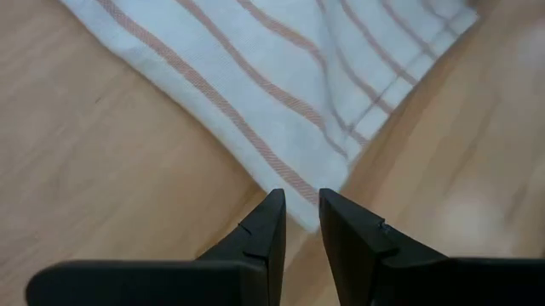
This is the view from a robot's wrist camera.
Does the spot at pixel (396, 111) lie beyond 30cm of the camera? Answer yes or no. no
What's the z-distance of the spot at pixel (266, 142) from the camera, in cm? The distance between the lens and the spot at pixel (266, 142) is 15.8cm.
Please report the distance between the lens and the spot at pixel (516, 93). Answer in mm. The range from the camera to the spot at pixel (516, 93) is 242mm.
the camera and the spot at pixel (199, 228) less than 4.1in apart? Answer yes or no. no
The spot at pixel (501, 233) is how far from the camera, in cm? Along the camera's viewing axis, the spot at pixel (501, 233) is 21.6cm out.
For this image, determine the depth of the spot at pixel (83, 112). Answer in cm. The spot at pixel (83, 112) is at a depth of 13.4cm.
